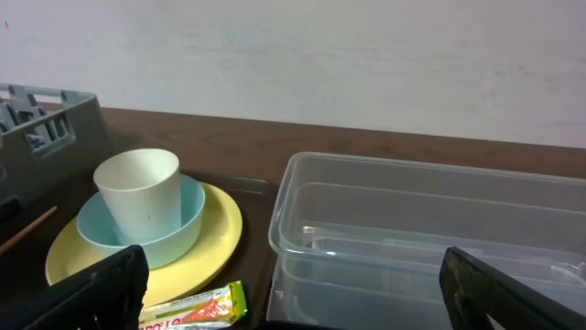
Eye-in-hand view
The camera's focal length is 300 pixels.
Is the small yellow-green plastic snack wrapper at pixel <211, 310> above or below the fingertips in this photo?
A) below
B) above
A
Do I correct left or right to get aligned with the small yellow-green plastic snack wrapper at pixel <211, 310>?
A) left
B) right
A
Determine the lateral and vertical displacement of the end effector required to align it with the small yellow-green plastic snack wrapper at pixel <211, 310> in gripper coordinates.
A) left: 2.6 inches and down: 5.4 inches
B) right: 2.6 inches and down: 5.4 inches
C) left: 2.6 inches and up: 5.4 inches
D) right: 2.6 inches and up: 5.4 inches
A
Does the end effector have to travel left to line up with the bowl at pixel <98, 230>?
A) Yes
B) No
A
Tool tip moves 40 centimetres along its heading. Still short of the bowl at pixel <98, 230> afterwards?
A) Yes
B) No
B
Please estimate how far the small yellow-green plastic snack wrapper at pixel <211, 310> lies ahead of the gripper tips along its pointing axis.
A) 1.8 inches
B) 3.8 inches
B
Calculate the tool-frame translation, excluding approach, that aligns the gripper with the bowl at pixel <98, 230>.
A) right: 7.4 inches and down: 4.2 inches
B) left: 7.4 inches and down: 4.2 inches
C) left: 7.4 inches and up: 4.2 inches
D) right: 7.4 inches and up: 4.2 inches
B
